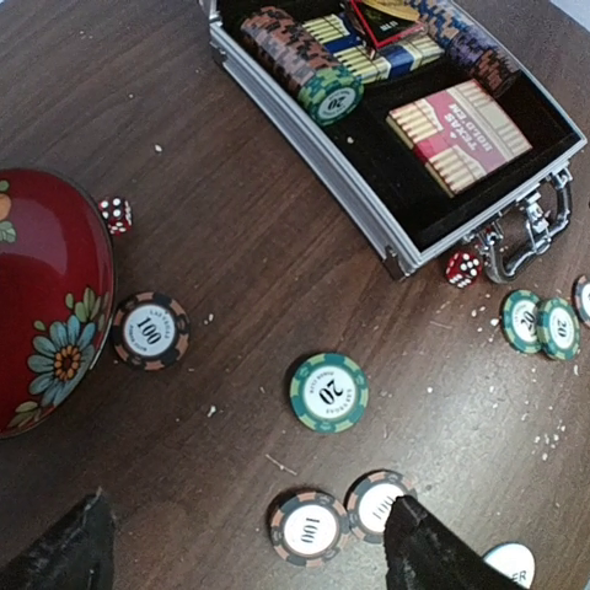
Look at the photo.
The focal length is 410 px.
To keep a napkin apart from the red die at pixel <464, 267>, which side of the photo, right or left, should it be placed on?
left
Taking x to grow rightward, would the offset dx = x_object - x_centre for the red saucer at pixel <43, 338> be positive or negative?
negative
